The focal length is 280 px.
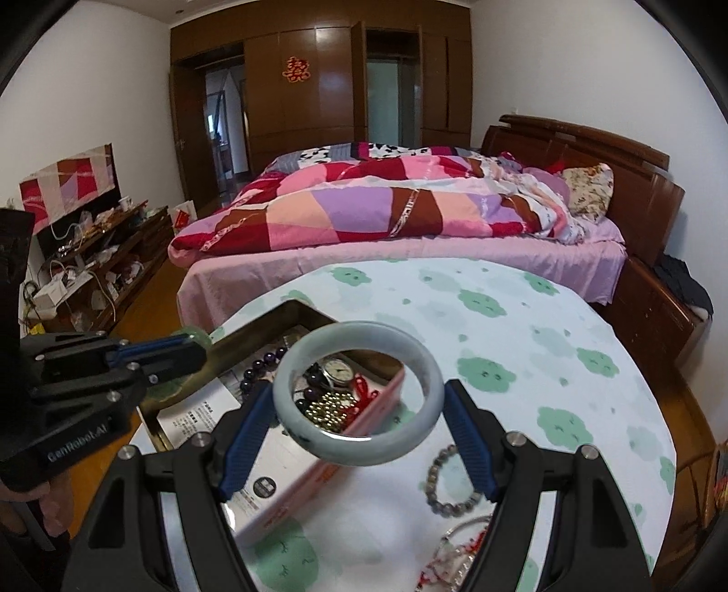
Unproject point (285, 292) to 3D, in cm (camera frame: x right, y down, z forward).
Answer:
(-9.4, -2.5, 37.1)

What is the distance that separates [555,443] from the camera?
0.606ft

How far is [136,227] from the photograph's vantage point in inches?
57.82

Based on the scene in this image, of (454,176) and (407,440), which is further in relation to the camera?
(454,176)

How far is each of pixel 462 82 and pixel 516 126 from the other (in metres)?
1.20

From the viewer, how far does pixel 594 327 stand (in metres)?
0.29

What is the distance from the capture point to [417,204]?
845 mm

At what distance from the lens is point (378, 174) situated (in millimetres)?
1010

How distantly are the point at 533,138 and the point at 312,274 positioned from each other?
2.23m

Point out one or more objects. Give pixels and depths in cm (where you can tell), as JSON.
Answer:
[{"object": "bed", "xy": [409, 205], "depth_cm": 83.8}, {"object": "grey bead bracelet", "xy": [448, 491]}, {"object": "watch", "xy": [338, 370], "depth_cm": 25.7}, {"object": "cluttered low shelf", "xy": [91, 254]}, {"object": "cloud-print tablecloth", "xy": [523, 345], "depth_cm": 28.2}, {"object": "pale jade bangle", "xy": [291, 396]}]

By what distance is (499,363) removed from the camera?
0.27 metres

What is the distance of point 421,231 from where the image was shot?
84.6cm

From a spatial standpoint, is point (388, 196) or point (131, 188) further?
point (131, 188)

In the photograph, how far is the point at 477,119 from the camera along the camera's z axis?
2463mm

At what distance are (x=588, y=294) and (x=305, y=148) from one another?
2.95 meters

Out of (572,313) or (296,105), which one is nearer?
(572,313)

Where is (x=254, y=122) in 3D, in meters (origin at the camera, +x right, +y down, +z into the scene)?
(-1.114, -2.079, 2.417)

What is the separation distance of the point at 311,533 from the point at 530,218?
1.17 metres
